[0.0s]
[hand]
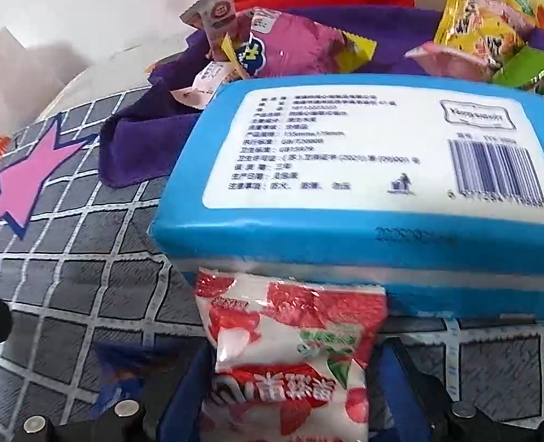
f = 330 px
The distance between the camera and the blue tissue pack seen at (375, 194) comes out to 3 inches.
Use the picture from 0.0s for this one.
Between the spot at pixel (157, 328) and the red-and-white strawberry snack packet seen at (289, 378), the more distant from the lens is the spot at pixel (157, 328).
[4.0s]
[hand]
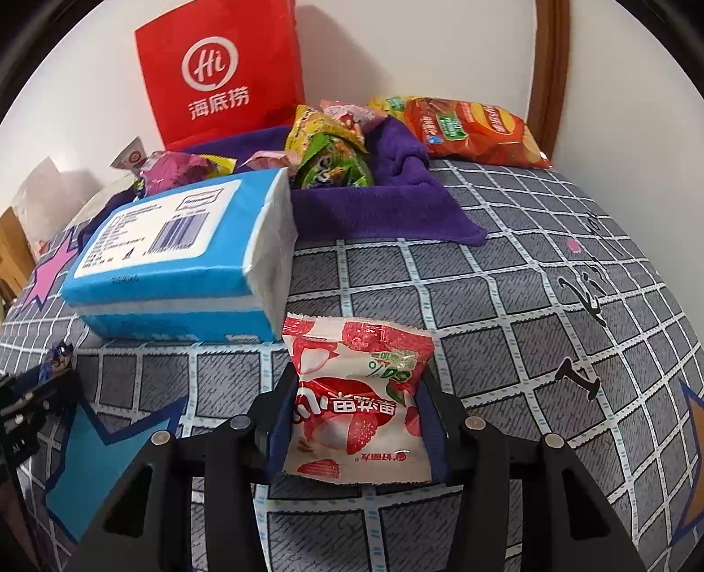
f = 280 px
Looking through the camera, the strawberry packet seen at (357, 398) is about 4 inches away.
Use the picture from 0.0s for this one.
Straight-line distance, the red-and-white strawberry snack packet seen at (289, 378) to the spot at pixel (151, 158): 6 inches.
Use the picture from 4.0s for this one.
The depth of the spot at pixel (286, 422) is 3 inches.
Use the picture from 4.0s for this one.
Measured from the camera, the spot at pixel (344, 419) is 4 inches away.
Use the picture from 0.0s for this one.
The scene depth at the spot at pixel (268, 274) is 4 inches.
